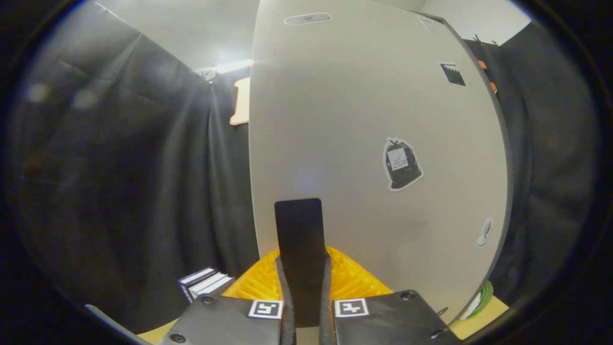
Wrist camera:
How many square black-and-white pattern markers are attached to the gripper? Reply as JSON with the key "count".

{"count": 2}

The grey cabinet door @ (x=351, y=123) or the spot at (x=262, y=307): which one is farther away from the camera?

the grey cabinet door @ (x=351, y=123)

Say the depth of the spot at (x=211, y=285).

16.9 centimetres

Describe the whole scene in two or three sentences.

A gripper with orange parts is in front of a large, flat grey panel with several stickers or magnets on it, and a dark rectangular object is at the gripper's centre. Black curtains hang on both sides, and part of a tan surface shows near the bottom.

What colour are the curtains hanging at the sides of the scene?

The curtains are black.

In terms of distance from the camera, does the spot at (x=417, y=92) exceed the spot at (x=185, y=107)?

no

